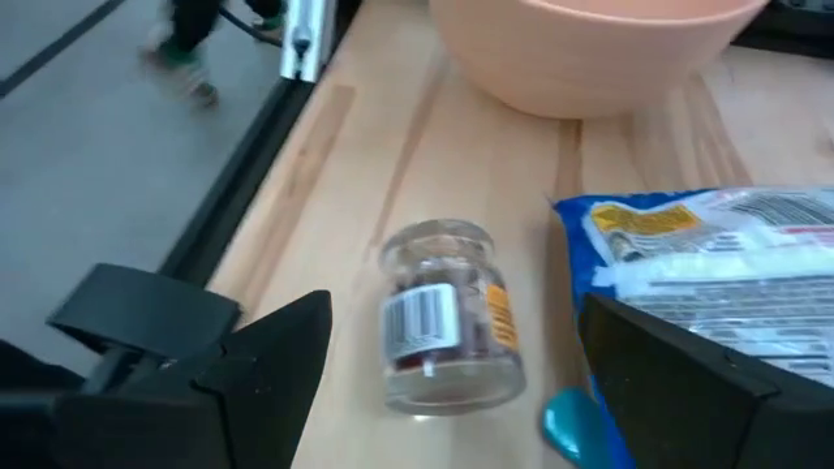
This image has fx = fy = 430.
Q1. Hit the pink bowl @ column 588, row 52 from its left side, as seen in the image: would it move toward the picture's middle?
A1. no

Q2. Which thirds line would the blue snack bag @ column 730, row 261 have to cross the centre of the frame to reach: left or right?
A2. left

